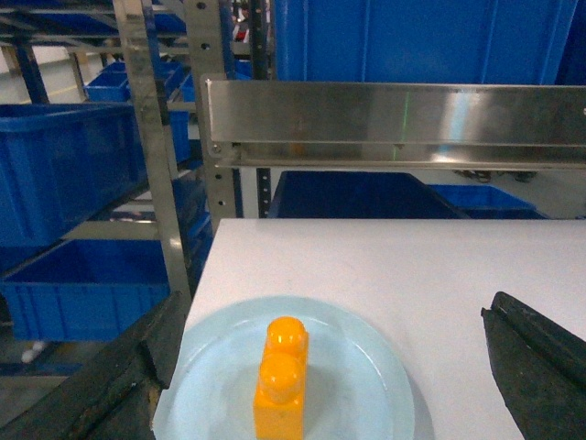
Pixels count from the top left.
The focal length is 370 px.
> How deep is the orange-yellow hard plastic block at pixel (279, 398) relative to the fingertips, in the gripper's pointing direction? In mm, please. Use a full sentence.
The fingertips would draw level with the orange-yellow hard plastic block at pixel (279, 398) after a forward move of 63mm.
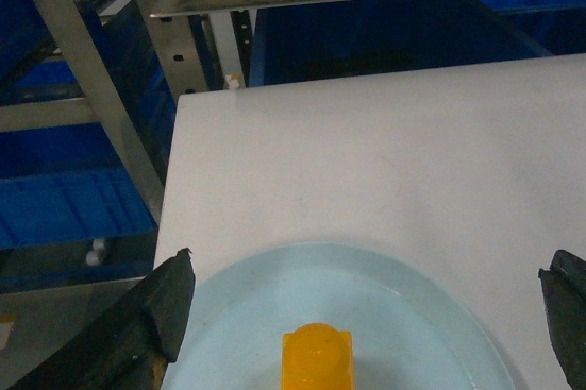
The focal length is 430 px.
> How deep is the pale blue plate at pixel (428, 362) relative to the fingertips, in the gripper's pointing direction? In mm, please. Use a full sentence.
The fingertips would draw level with the pale blue plate at pixel (428, 362) after a forward move of 62mm.
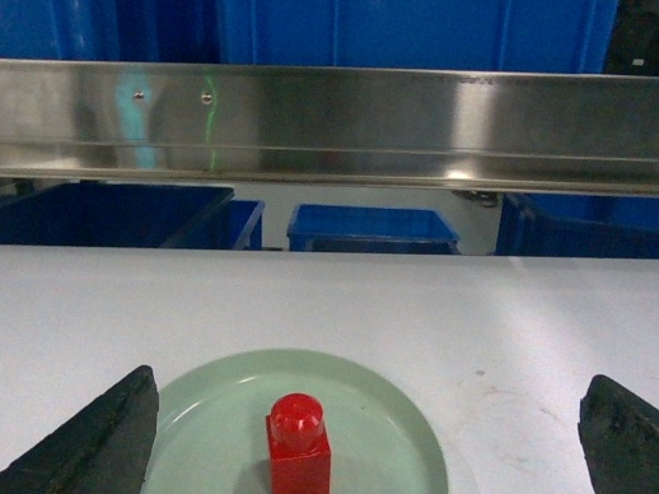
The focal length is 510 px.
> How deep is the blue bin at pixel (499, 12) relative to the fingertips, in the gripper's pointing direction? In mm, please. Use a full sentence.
The fingertips would draw level with the blue bin at pixel (499, 12) after a forward move of 372mm.
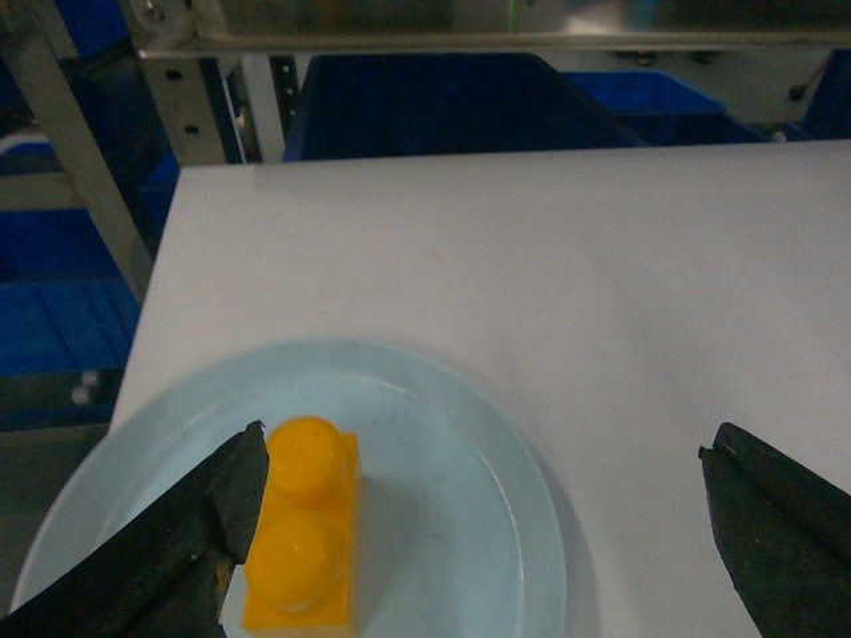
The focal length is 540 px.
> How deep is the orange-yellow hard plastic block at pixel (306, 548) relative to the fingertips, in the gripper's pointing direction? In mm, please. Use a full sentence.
The fingertips would draw level with the orange-yellow hard plastic block at pixel (306, 548) after a forward move of 26mm.
